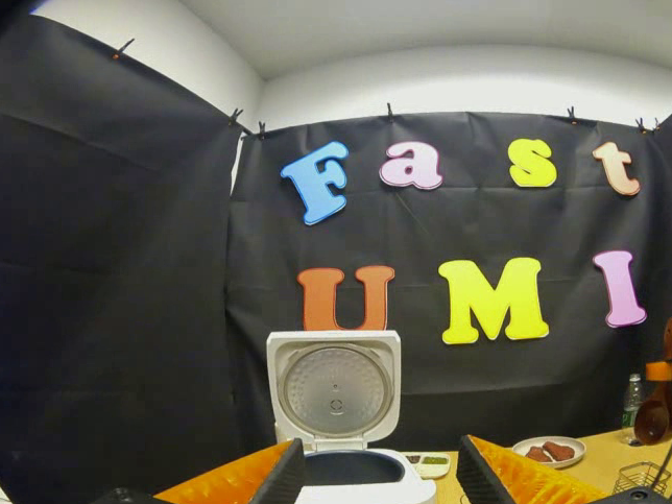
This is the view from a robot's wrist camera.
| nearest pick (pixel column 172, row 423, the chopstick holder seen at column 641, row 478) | chopstick holder seen at column 641, row 478 |
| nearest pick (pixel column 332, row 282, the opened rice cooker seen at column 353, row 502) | opened rice cooker seen at column 353, row 502 |
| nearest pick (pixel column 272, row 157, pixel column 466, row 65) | pixel column 272, row 157 |
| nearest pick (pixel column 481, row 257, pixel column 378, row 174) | pixel column 481, row 257 |
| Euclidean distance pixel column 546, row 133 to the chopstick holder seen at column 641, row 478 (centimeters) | 136.4 |
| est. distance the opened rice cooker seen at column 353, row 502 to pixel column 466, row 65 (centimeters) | 241.8 |
